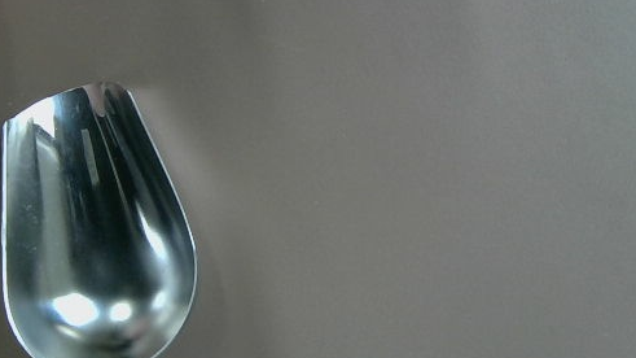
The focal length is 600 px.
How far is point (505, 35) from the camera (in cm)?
32.7
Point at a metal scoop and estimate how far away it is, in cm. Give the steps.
Position in the image: (99, 248)
Opposite edges: (3, 256), (194, 256)
Size in the image = 194 − 3 = 191 px
Physical size ≈ 9.8 cm
Depth = focal length × physical size ÷ size in the image = 600 × 9.8 ÷ 191 = 30.8 cm
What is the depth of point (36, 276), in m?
0.300
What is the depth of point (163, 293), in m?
0.303
